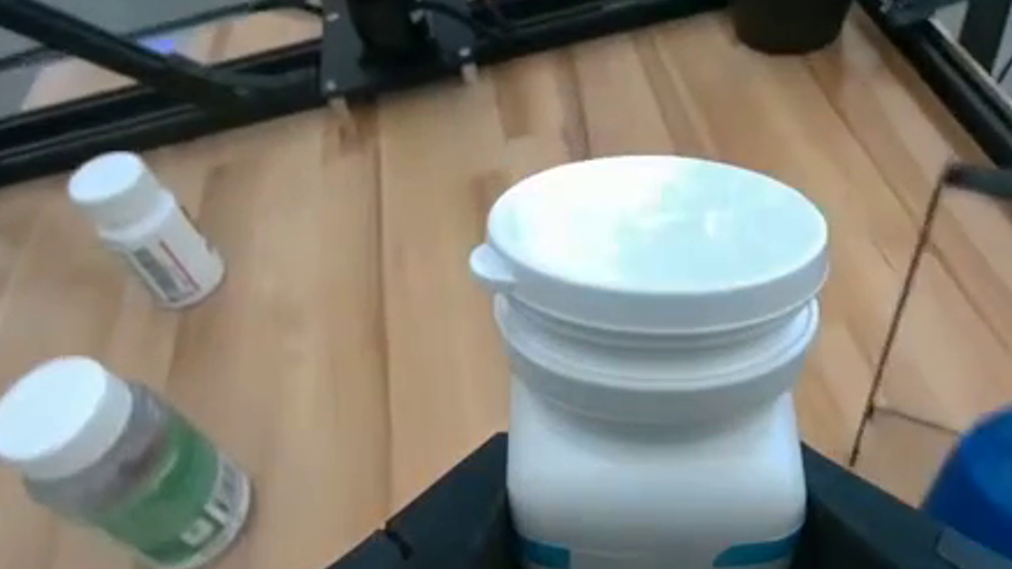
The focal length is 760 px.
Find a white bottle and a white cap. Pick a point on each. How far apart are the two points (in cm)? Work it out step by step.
White bottle: pixel (653, 258), depth: about 7.8 cm
White cap: pixel (59, 419), depth: about 30.0 cm
Gap across the image: about 21.9 cm
Depth gap = 30.0 - 7.8 = 22.2 cm
Total distance = sqrt(gap across the image^2 + depth gap^2) = sqrt(21.9^2 + 22.2^2) = 31.2 cm
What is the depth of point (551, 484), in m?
0.083
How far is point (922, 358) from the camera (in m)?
0.389
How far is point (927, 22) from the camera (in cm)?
52.7
